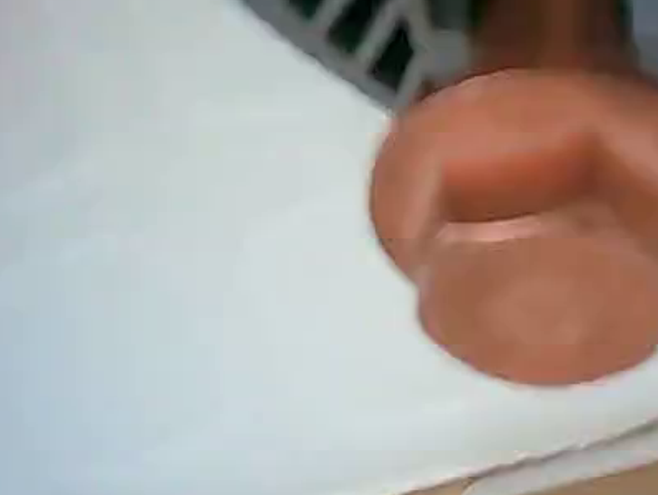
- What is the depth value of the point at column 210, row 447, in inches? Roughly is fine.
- 11 inches
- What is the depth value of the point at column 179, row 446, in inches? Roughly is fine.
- 11 inches
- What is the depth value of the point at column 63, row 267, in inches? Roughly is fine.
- 11 inches
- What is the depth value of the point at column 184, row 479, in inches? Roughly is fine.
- 11 inches
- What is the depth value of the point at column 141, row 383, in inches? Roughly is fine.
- 11 inches
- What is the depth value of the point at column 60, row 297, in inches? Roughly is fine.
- 11 inches
